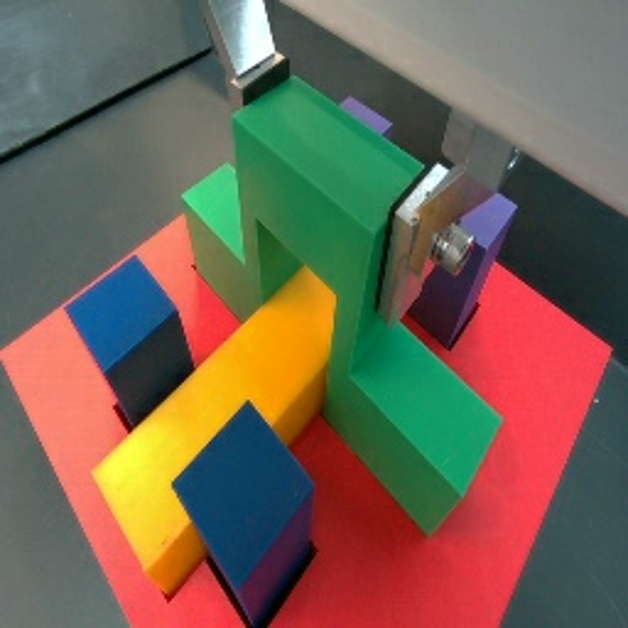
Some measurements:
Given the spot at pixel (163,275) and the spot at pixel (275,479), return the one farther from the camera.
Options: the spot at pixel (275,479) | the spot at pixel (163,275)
the spot at pixel (163,275)
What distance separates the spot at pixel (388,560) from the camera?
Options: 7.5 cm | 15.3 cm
15.3 cm
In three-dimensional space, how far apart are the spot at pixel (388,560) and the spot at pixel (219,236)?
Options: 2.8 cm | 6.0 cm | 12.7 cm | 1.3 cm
12.7 cm
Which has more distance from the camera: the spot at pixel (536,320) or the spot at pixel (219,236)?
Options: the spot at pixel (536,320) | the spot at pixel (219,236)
the spot at pixel (536,320)
